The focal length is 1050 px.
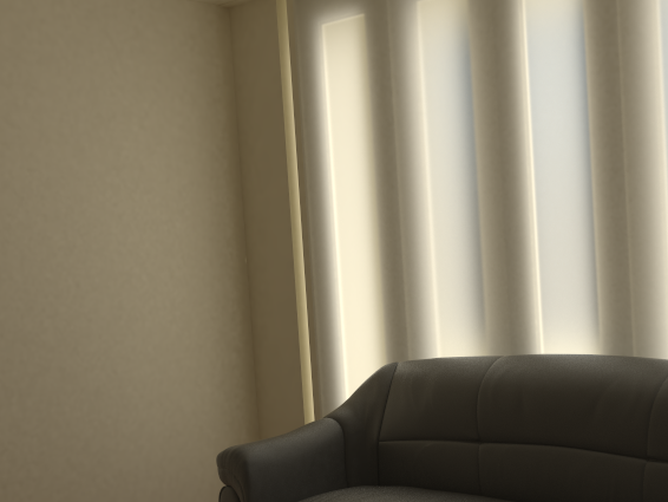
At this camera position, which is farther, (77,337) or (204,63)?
(204,63)

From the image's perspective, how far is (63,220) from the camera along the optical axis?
4.62 m

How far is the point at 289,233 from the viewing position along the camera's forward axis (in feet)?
16.8

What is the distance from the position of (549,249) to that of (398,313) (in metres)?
0.84

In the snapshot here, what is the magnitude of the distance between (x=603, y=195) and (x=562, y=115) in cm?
35

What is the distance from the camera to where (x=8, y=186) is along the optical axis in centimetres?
445

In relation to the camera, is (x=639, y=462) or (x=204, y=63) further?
(x=204, y=63)

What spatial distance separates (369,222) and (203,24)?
4.48ft

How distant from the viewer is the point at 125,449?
4.79 metres

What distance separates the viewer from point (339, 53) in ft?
15.7

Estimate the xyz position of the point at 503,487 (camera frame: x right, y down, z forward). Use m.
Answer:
(0.61, 0.85, 3.70)

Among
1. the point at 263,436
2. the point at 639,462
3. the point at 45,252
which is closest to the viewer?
the point at 639,462

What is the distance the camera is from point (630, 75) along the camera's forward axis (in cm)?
378

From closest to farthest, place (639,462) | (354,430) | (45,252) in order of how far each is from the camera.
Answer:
(639,462) → (354,430) → (45,252)

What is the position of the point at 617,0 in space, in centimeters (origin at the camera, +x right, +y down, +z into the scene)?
(103, -90, 381)

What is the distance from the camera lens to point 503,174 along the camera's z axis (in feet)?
13.8

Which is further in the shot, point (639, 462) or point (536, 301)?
point (536, 301)

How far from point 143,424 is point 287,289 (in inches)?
37.2

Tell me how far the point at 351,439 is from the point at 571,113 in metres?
1.54

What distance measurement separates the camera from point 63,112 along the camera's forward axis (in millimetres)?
4651

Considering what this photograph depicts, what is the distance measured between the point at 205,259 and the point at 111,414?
90cm

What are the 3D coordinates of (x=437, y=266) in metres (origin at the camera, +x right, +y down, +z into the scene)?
(0.44, 0.07, 4.45)

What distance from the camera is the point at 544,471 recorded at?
141 inches
